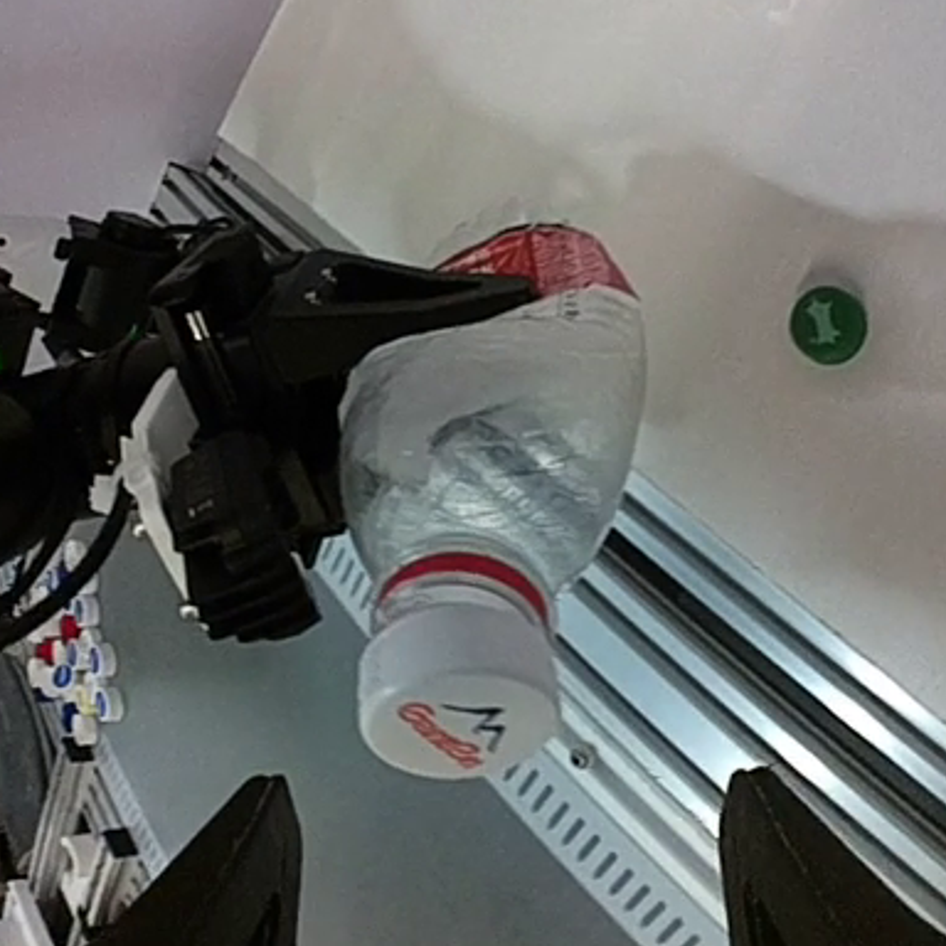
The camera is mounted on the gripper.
<question>If the robot clears objects from right to left in the image, which does it pick first, the white cap at (459, 691) or the green cap at (826, 316)?</question>
<answer>the green cap</answer>
<question>Starting at the green cap at (826, 316) in the picture, which direction, left or right, leads horizontally to the bottle at (486, 432)?</question>
<answer>left</answer>
<question>If this photo were rotated 180 degrees, which would then sit nearer the bottom edge, the white cap at (459, 691) or the green cap at (826, 316)?</question>
<answer>the green cap</answer>
<question>If an editor dragged the two together until they overlapped, respecting occlusion by depth, which of the green cap at (826, 316) or the bottle at (486, 432) would get covered?</question>
<answer>the green cap</answer>
<question>Would the lens need a shorter focus distance for the white cap at (459, 691) than for the bottle at (486, 432)?</question>
<answer>yes</answer>
